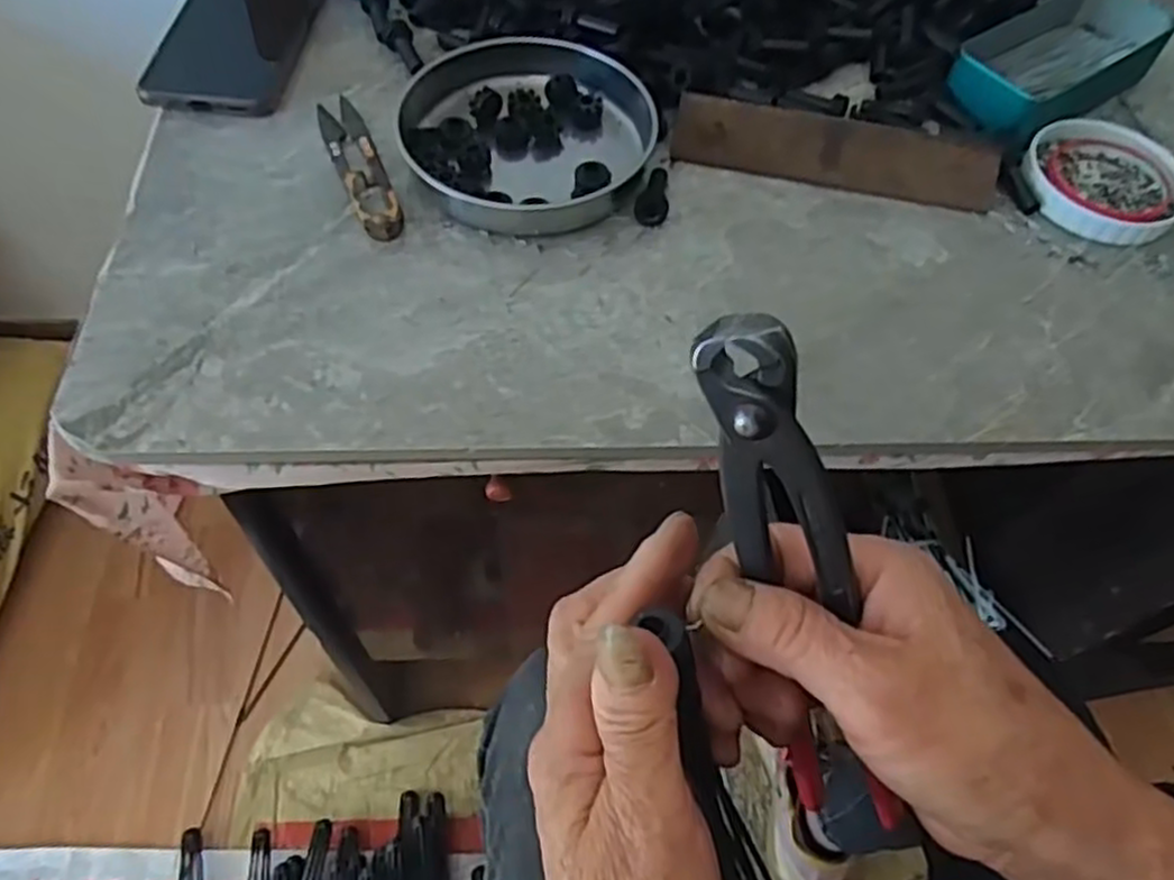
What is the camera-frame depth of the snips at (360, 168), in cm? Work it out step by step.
Edges: (339, 97), (399, 236)
True size parallel to the image plane ~ 8.3 cm
Size in pixels = sqrt((399 - 339)**2 + (236 - 97)**2) = 151 px
Focal length ~ 810 px
Depth = focal length * true size / size in pixels = 810 * 8.3 / 151 = 44.5 cm
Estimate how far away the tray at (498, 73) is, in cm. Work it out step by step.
Edges: (396, 135), (658, 135)
True size parallel to the image plane ~ 14.5 cm
Size in pixels = 658 - 396 = 262 px
Depth = focal length * true size / size in pixels = 810 * 14.5 / 262 = 44.8 cm
